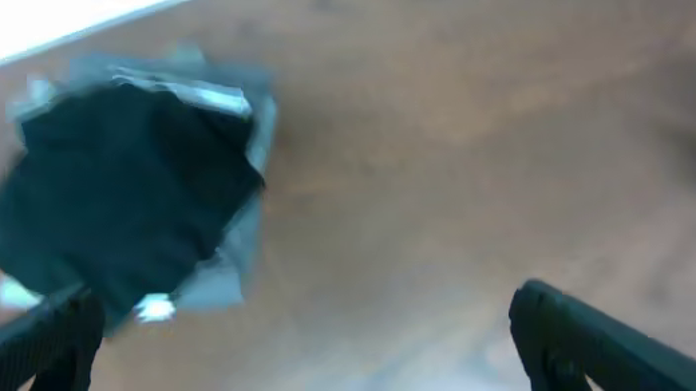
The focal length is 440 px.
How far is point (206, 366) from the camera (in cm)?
43.8
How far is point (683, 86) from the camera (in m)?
0.50
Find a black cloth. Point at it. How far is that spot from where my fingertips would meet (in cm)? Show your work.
Where the fingertips would meet: pixel (304, 304), depth ≈ 9.5 cm
Black cloth: pixel (125, 189), depth ≈ 33.4 cm
Ahead = object depth − fingertip depth = 33.4 − 9.5 = 23.9 cm
Right of the fingertips ≈ -14.0 cm
Down from the fingertips ≈ -0.3 cm
Distance = √(ahead² + right² + down²) = √(23.9² + (-14.0)² + (-0.3)²) = 27.7 cm
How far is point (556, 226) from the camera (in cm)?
45.6
